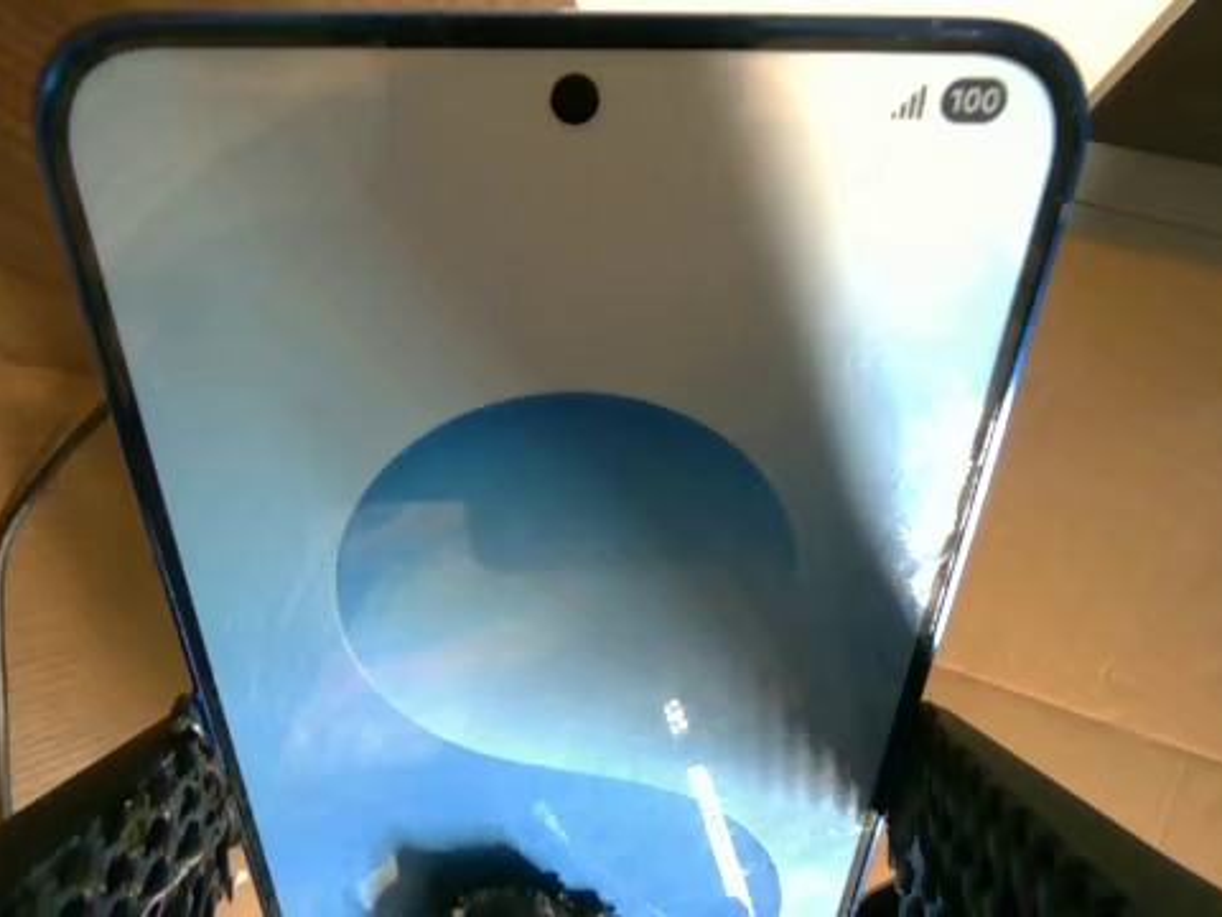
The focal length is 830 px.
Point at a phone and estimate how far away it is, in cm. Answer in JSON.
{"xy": [561, 284], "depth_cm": 6.8}
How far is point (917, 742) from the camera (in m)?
0.087
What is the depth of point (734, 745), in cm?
9.0
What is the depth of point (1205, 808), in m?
0.684
